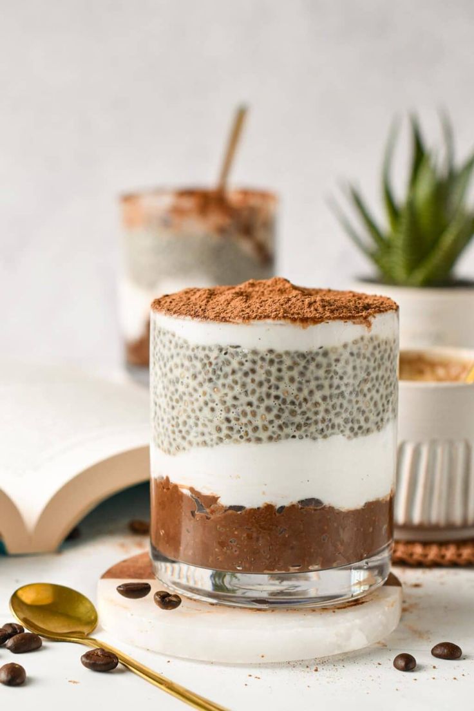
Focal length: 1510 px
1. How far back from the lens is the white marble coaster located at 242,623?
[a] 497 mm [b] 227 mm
a
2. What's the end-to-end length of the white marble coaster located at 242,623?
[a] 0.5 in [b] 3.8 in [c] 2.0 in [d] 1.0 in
b
